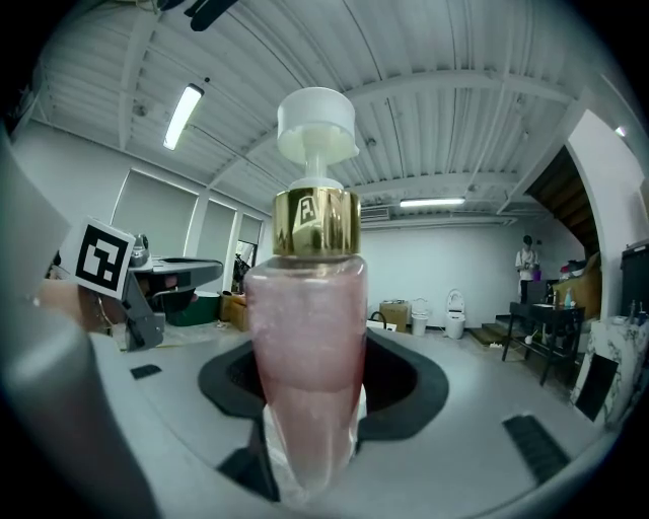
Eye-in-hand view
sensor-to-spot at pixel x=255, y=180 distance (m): 2.69
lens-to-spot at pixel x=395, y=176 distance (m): 2.27
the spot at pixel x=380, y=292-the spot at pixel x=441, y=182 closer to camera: spot at pixel x=441, y=182
